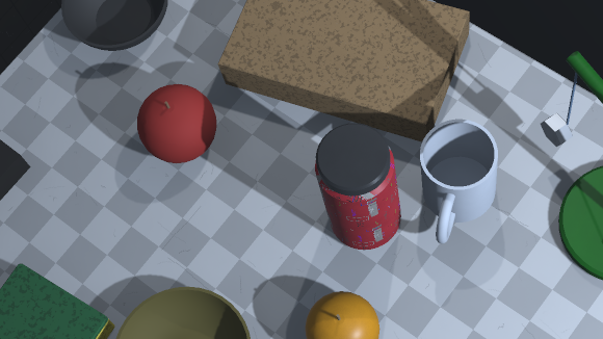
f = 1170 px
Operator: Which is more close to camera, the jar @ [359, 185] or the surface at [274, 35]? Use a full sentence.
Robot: The jar @ [359, 185] and the surface at [274, 35] differ in depth, and the closer of them is the jar @ [359, 185].
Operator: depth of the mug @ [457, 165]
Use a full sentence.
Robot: From the lens, the mug @ [457, 165] is about 110.8 centimeters away.
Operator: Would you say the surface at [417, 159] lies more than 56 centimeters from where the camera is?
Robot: yes
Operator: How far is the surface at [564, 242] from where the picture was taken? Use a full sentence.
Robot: The surface at [564, 242] appears at a camera distance of 106.0 centimeters.
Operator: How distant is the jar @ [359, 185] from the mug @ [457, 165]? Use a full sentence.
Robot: The real-world distance between the mug @ [457, 165] and the jar @ [359, 185] is approximately 18.0 centimeters.
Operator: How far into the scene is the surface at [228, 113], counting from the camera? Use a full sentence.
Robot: The camera sees the surface at [228, 113] at a depth of 116.6 centimeters.
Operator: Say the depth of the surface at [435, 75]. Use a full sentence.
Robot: The camera is separated from the surface at [435, 75] by 110.5 centimeters.
